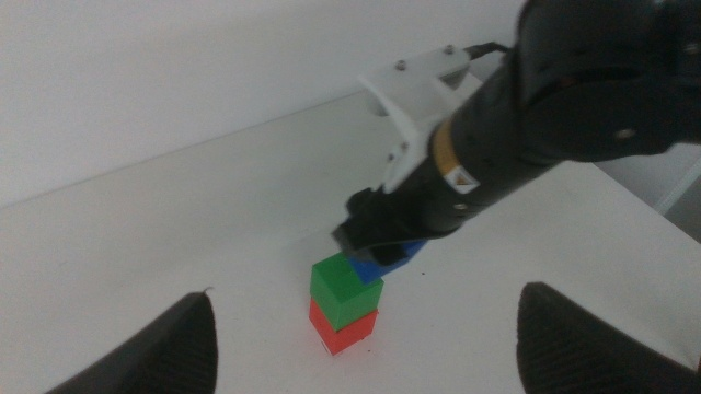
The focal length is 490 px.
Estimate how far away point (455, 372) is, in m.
0.505
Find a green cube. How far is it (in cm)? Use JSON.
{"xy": [346, 299], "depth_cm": 44.4}
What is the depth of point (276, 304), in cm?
54.3
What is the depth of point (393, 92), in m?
0.301
